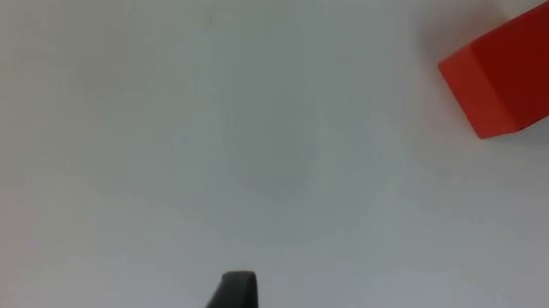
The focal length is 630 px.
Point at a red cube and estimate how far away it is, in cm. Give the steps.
Pixel: (532, 66)
Edges: (496, 29), (545, 116)
Span in the image = √((545 - 496)² + (116 - 29)²) = 100 px
True span ≈ 4.7 cm
Distance from the camera = focal length × true span / span in the image = 630 × 4.7 / 100 = 29.6 cm
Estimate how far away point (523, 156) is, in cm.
34.5
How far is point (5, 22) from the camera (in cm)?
34.1
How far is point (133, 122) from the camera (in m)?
0.338
